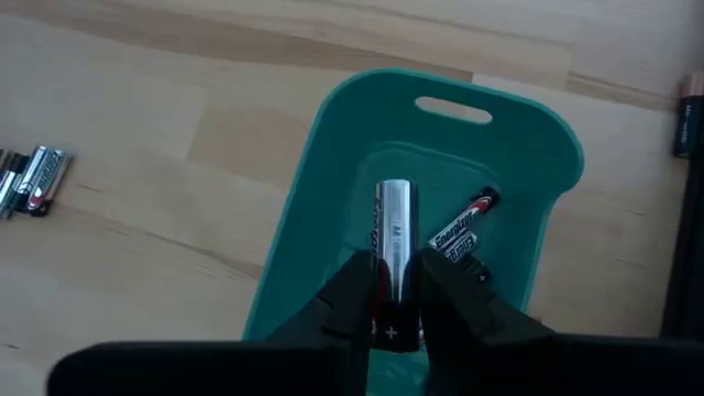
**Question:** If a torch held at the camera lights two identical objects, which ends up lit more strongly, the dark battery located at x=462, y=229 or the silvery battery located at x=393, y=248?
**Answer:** the silvery battery

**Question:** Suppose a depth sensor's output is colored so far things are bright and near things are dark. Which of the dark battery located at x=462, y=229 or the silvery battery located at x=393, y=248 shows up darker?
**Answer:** the silvery battery

